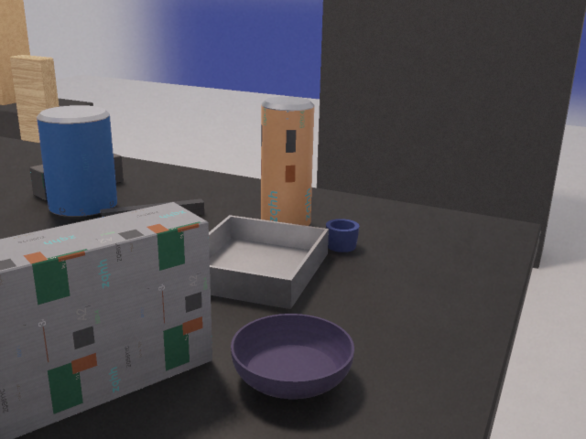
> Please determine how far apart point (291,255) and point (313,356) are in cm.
17.3 centimeters
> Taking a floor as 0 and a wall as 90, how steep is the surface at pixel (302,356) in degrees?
0 deg
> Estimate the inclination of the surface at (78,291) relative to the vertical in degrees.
0 deg
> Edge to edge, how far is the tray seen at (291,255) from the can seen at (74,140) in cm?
15.4 centimeters
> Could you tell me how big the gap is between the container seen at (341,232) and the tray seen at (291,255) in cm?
0.8 centimeters
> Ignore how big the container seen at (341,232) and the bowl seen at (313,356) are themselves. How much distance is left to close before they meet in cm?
16.8 centimeters
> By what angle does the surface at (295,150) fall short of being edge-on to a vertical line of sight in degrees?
0 deg
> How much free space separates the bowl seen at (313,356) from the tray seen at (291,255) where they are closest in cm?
5.1 centimeters
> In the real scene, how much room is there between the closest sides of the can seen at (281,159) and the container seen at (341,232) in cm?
3.3 centimeters
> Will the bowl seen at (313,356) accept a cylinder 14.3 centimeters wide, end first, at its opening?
nope
